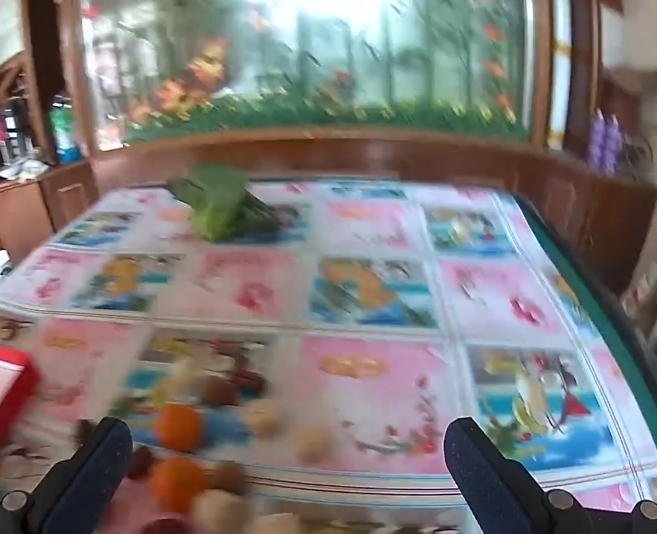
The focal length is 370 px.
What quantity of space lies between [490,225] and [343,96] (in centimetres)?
90.7

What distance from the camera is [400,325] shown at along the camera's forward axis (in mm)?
326

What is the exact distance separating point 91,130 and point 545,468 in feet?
5.38

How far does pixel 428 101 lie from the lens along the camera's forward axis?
4.002 feet

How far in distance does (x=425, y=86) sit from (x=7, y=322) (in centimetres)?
134.4

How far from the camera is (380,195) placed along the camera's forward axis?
0.57 m

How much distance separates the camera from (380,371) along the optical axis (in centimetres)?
27.7

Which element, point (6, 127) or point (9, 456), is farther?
point (6, 127)

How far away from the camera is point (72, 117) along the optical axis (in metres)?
1.13

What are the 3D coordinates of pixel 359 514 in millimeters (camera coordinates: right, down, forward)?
(21, 139, 178)

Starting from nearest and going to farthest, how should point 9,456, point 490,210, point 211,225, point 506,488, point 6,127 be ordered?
point 506,488, point 9,456, point 211,225, point 490,210, point 6,127

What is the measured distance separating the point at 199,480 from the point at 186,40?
1.39m

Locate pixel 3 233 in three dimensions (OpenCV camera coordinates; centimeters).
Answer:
(-146.7, -21.3, 122.7)

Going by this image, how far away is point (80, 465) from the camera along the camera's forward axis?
0.07 meters

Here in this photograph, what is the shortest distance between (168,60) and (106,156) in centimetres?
44.2

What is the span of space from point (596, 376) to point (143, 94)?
4.953ft

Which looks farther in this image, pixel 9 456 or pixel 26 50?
pixel 26 50

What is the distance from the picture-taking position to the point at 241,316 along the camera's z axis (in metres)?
0.33

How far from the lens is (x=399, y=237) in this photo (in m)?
0.48

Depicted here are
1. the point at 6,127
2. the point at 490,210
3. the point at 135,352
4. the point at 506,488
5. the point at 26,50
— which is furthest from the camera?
the point at 6,127

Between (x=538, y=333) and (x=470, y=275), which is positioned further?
(x=470, y=275)

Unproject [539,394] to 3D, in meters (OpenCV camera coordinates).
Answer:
(0.172, 0.095, 0.251)

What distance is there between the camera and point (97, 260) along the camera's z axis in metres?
0.44
